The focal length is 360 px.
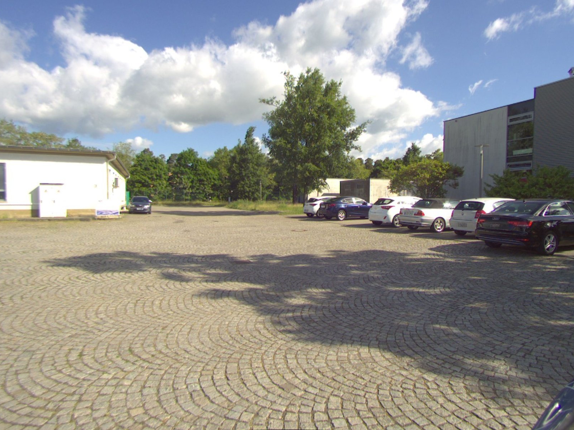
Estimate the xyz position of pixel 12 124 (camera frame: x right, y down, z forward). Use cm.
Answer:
(-5153, -1649, 6728)

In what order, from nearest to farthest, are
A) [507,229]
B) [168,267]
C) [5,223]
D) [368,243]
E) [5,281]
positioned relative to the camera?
1. [5,281]
2. [168,267]
3. [507,229]
4. [368,243]
5. [5,223]

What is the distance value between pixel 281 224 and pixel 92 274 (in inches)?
506

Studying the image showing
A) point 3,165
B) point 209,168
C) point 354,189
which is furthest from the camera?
point 209,168

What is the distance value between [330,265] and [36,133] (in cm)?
7500

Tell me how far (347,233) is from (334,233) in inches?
21.2

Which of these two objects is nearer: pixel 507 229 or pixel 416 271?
pixel 416 271

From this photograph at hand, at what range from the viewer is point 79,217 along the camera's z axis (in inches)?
862

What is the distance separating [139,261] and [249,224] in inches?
436

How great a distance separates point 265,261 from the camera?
947 centimetres

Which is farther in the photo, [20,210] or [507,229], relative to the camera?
[20,210]

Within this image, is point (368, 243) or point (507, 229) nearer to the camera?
point (507, 229)

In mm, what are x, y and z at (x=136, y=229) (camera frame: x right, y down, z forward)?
(-7167, 672, 17078)

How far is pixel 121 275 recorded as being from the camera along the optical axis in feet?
24.2

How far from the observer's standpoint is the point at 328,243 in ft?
40.2

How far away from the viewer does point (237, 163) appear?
210 ft

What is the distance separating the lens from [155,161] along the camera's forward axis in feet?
237

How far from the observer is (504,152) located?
86.5 feet

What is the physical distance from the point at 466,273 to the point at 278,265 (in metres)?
4.17

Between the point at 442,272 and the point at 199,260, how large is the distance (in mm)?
5967

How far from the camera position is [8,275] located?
718 centimetres

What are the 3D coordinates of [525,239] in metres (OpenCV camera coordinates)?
(6.18, 0.61, 9.15)

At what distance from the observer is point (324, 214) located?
72.4ft
